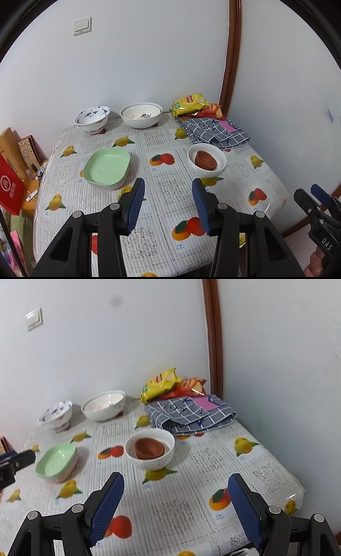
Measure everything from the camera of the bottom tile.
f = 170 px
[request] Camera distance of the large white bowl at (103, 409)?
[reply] 579 mm.
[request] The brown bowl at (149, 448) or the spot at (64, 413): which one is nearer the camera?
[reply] The brown bowl at (149, 448).
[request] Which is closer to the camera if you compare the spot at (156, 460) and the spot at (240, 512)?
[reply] The spot at (240, 512).
